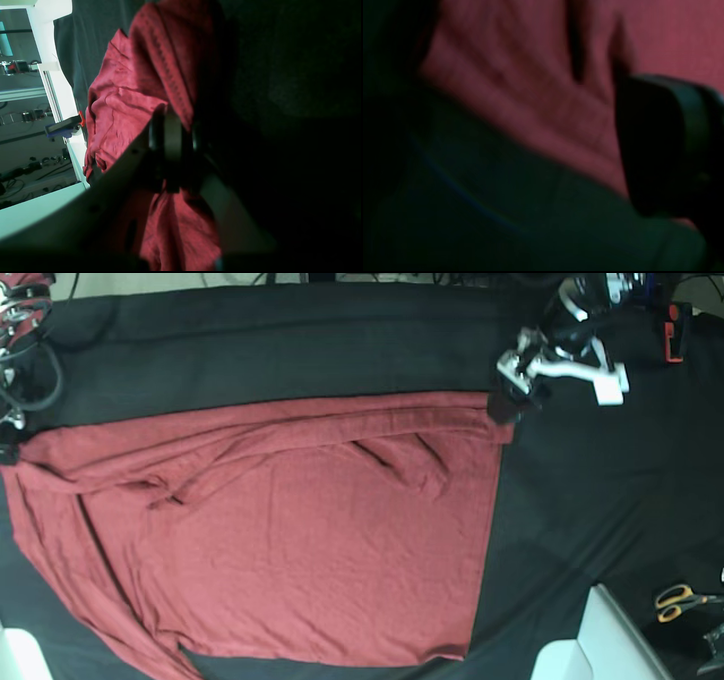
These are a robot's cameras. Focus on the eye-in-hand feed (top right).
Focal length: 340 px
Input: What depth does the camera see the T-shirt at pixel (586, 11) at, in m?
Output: The depth is 0.23 m.
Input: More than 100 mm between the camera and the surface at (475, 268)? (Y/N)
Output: Y
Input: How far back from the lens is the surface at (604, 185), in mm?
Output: Approximately 284 mm.
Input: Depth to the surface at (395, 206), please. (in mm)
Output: 148 mm, roughly.
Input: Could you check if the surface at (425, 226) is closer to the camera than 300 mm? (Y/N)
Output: Y
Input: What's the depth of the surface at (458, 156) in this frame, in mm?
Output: Maybe 171 mm.
